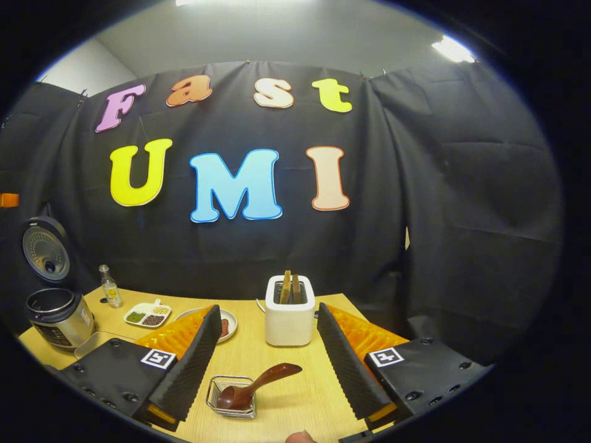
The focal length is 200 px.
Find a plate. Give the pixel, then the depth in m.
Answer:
[231,323], 0.503 m

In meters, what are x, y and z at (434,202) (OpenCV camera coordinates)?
(0.574, -0.089, 0.654)

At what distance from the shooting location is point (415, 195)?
0.711 meters

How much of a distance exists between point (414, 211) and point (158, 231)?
1.067 metres

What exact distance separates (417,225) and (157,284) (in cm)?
115.5

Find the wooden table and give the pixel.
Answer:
(292,406)

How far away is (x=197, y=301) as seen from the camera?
0.656 m

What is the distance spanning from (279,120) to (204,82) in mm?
495

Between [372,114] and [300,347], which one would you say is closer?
[300,347]

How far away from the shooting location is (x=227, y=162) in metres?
0.733

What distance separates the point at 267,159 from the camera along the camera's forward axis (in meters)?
0.759

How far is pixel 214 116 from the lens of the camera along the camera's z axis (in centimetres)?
71.2

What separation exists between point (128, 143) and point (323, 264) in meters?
1.135

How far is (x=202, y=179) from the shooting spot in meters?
0.711

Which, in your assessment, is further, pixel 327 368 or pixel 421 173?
pixel 421 173

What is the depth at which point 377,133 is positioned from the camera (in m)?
0.819

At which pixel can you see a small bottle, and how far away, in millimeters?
[110,287], 441 millimeters

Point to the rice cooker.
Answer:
[58,315]

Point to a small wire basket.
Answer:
(219, 396)

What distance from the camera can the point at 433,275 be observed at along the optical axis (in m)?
0.615

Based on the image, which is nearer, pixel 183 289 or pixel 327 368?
pixel 327 368

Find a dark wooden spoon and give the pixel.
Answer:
(258,383)

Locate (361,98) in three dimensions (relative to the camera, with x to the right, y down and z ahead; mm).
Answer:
(393, -772, 844)
